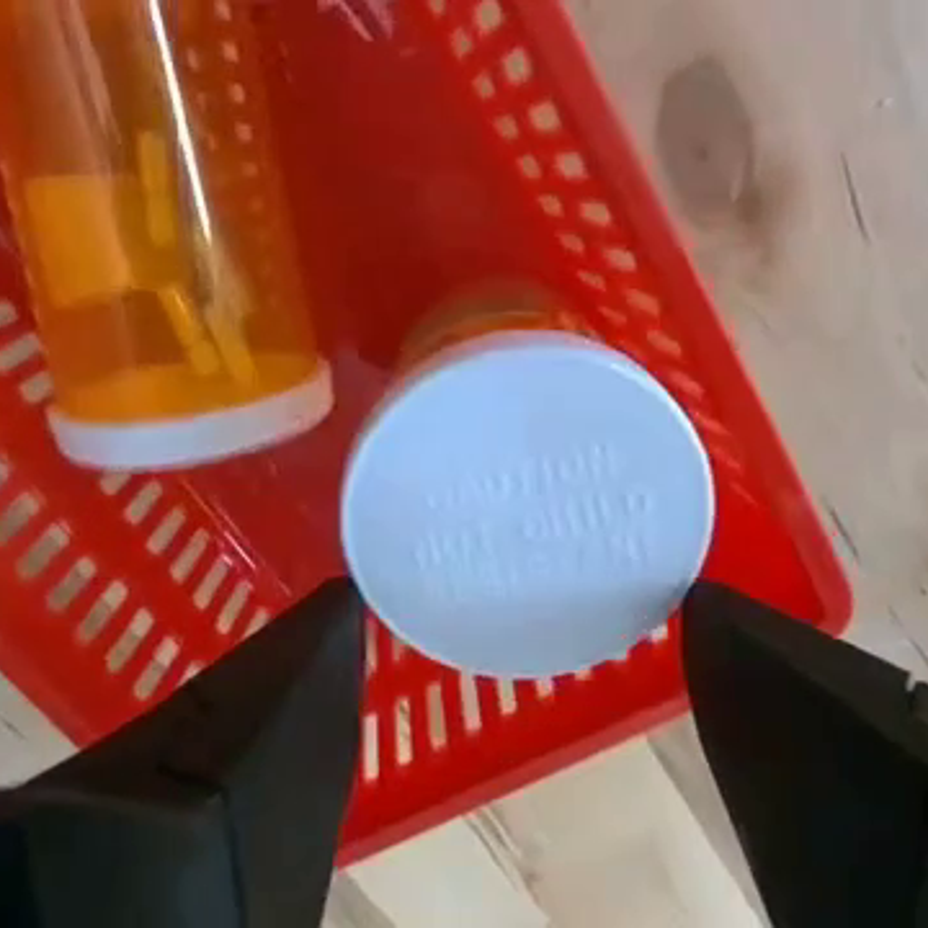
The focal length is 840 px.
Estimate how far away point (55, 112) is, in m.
0.106
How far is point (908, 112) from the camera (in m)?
0.145
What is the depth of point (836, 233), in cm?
15.3
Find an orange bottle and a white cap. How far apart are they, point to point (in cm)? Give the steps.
Orange bottle: pixel (122, 88), depth ≈ 10.6 cm
White cap: pixel (529, 491), depth ≈ 9.7 cm
Offset in the image plane ≈ 7.2 cm
Depth offset = 10.6 - 9.7 = 0.9 cm
Distance = sqrt(offset in the image plane^2 + depth offset^2) = sqrt(7.2^2 + 0.9^2) = 7.3 cm
